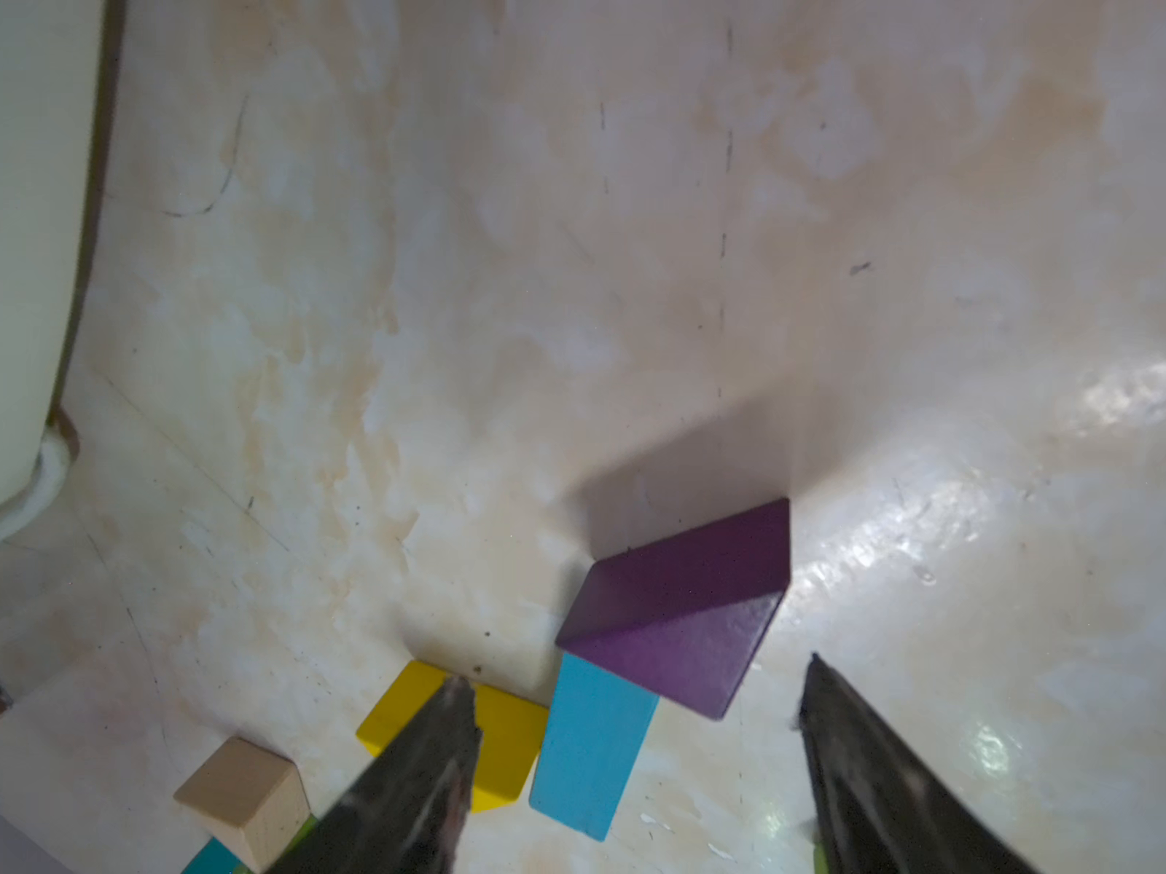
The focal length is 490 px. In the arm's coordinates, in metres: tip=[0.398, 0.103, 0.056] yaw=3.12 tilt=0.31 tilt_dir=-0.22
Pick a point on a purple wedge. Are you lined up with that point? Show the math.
Purple wedge: at (675, 613)
Where the gripper would land: (665, 643)
Offset right in the image ≈ 0.002 m
Offset up in the image ≈ 0.007 m
Image right, in the arm's axes = (cos(yaw), sin(yaw)) = (cos(3.12), sin(3.12)) = (-1.000, 0.022)
Image up, in the arm's axes = (-sin(yaw), cos(yaw)) = (-0.022, -1.000)
Move = offset right × image right + offset up × image up = 0.002 × (-1.000, 0.022) + 0.007 × (-0.022, -1.000) = (-0.002, -0.007) m
Goal = tip + move = (0.398, 0.103) + (-0.002, -0.007) = (0.396, 0.096) m
Length of the move = √((-0.002)² + (-0.007)²) = 0.007 m
Lined up (within 0.02 m)? 0.007 < 0.02, so yes
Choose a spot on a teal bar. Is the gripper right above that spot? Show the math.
Teal bar: at (593, 744)
Where the gripper would land: (665, 643)
Offset right in the image ≈ -0.025 m
Offset up in the image ≈ -0.060 m
Image right, in the arm's axes = (cos(yaw), sin(yaw)) = (cos(3.12), sin(3.12)) = (-1.000, 0.022)
Image up, in the arm's axes = (-sin(yaw), cos(yaw)) = (-0.022, -1.000)
Move = offset right × image right + offset up × image up = -0.025 × (-1.000, 0.022) + (-0.060) × (-0.022, -1.000) = (0.026, 0.059) m
Goal = tip + move = (0.398, 0.103) + (0.026, 0.059) = (0.424, 0.162) m
Length of the move = √(0.026² + 0.059²) = 0.064 m
Lined up (within 0.02 m)? 0.064 ≥ 0.02, so no
